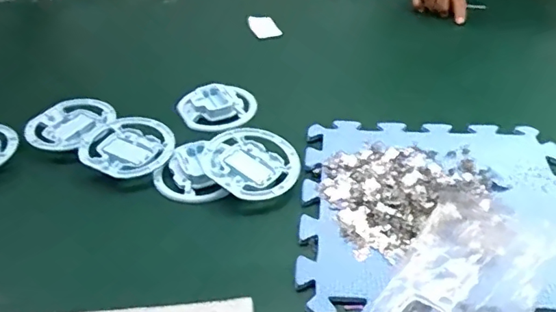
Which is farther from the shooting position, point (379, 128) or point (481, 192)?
point (379, 128)

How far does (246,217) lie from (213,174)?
0.218 feet

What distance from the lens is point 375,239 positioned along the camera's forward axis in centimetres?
52.5

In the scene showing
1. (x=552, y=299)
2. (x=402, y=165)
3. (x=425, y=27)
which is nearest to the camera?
(x=552, y=299)

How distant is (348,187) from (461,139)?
0.558 ft

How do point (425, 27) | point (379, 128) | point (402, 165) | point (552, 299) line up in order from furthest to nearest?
point (425, 27) > point (379, 128) > point (402, 165) > point (552, 299)

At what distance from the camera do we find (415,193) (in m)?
0.562

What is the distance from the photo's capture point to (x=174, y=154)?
2.161 ft

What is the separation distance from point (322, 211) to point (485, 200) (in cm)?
16.8

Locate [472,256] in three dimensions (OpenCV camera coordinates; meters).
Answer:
(0.164, 0.085, 0.455)

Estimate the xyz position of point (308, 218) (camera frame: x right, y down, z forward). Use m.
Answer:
(0.032, 0.065, 0.559)

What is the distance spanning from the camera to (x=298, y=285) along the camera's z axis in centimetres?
49.5

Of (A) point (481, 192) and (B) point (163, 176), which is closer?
(A) point (481, 192)

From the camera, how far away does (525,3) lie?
1012mm

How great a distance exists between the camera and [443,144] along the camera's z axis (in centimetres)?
64.5

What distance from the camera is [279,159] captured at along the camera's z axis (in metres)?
0.640

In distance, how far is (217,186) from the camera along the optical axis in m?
0.612

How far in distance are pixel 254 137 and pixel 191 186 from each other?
97 mm

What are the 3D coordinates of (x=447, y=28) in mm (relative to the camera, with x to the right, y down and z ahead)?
(304, -229, 965)

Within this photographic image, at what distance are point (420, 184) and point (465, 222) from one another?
86 mm

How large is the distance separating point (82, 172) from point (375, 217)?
0.360 metres

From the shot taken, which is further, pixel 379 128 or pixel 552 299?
pixel 379 128

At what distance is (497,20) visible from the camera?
0.978m
